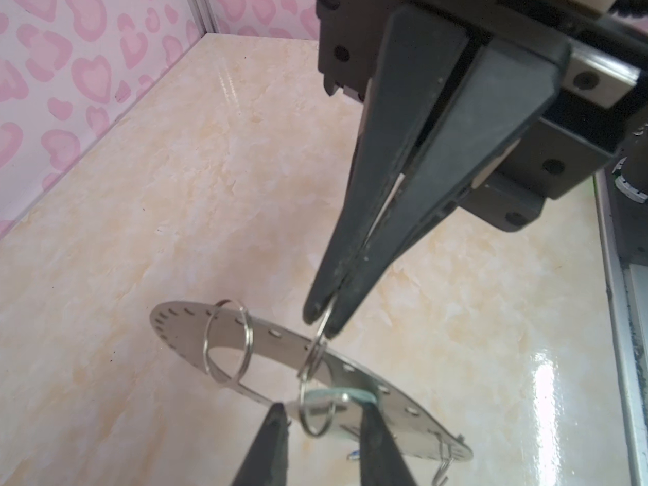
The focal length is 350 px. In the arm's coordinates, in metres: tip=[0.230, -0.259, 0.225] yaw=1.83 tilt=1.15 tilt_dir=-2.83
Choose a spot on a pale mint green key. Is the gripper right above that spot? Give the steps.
Pale mint green key: pixel (342, 393)
Where the gripper would land: (327, 428)
Error right in the image ≈ 0.006 m
Error up in the image ≈ 0.006 m
Image right, in the arm's axes = (cos(yaw), sin(yaw)) = (cos(1.83), sin(1.83)) = (-0.256, 0.967)
Image up, in the arm's axes = (-sin(yaw), cos(yaw)) = (-0.967, -0.256)
Move = error right × image right + error up × image up = 0.006 × (-0.256, 0.967) + 0.006 × (-0.967, -0.256) = (-0.007, 0.004) m
Target = tip + move = (0.230, -0.259) + (-0.007, 0.004) = (0.223, -0.255) m
Distance to move = √((-0.007)² + 0.004²) = 0.008 m
Lined up (within 0.02 m)? 0.008 < 0.02, so yes
